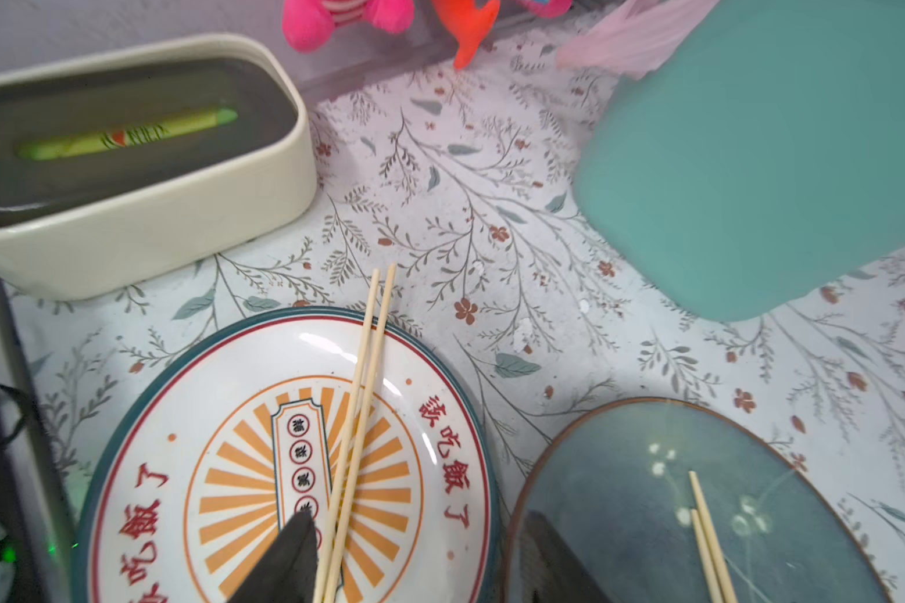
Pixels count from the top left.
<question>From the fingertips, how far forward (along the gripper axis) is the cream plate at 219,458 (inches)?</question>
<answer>Depth-wise, along the approach, the cream plate at 219,458 lies in front of the fingers by 3.8 inches.</answer>
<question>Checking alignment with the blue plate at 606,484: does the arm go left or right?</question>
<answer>For alignment with the blue plate at 606,484, the direction of travel is right.</answer>
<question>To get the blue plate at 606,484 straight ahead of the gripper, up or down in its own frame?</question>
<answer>To aim directly at the blue plate at 606,484, the end effector must shift, in its own frame, down.</answer>
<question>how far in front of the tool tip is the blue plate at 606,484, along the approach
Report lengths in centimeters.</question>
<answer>The blue plate at 606,484 lies ahead of the gripper tips, along the gripper axis, by 10.0 centimeters.</answer>
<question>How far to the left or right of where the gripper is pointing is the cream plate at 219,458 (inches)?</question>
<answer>Lining my fingers up with the cream plate at 219,458 takes a sideways move of 4.4 inches left.</answer>
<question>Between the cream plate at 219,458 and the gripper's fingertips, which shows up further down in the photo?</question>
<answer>In the photo, the gripper's fingertips appear further down.</answer>
